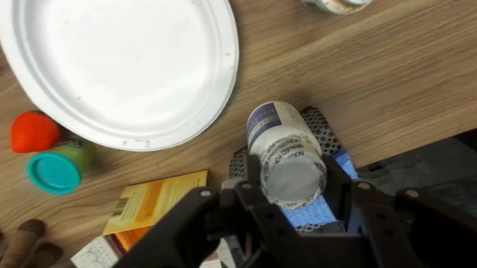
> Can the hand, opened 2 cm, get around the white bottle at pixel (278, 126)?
No.
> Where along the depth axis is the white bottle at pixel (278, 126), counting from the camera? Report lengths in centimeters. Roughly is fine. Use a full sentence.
In camera coordinates, the white bottle at pixel (278, 126) has a depth of 17 cm.
